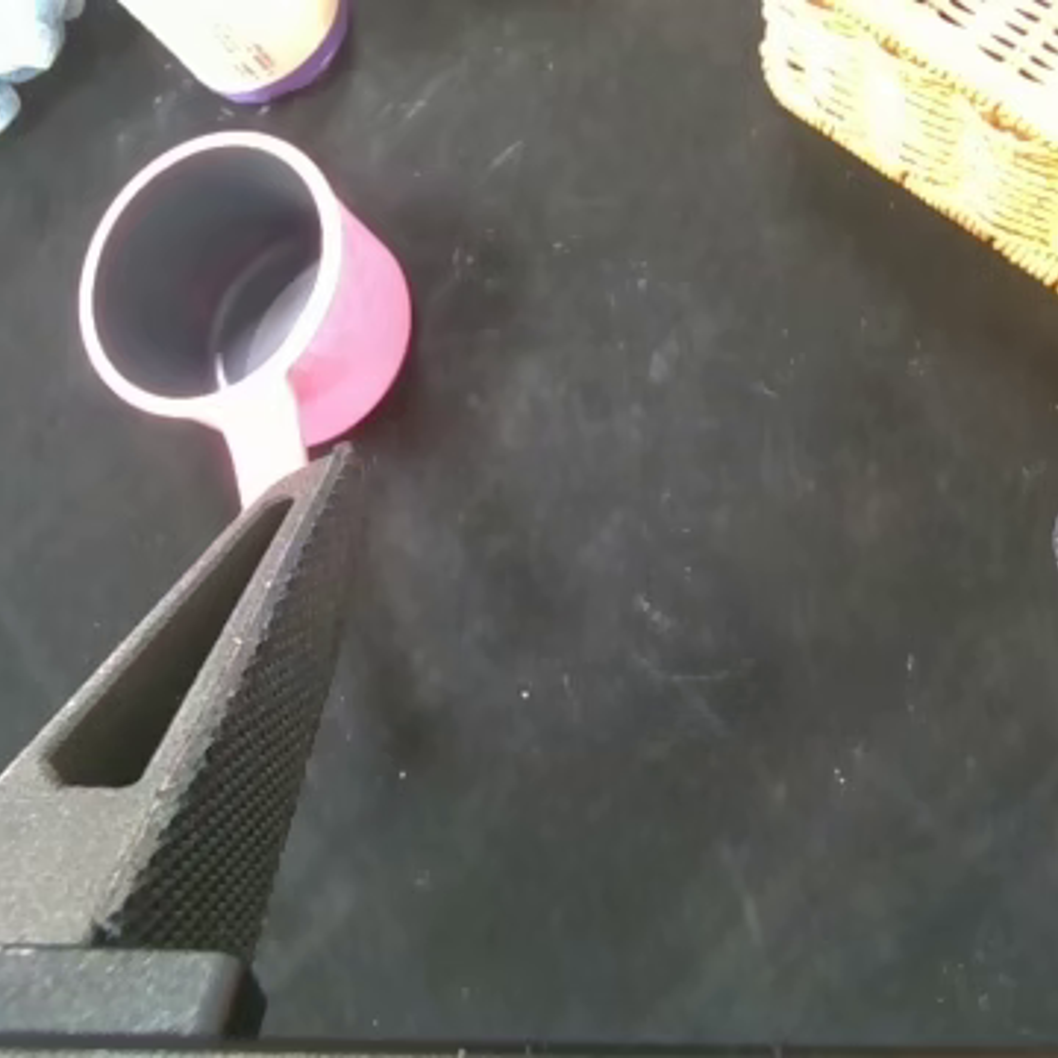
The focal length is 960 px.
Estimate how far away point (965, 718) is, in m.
0.250
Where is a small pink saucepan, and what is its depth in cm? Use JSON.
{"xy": [245, 298], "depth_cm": 34.1}
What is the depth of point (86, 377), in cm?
35.1
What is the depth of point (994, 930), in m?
0.239
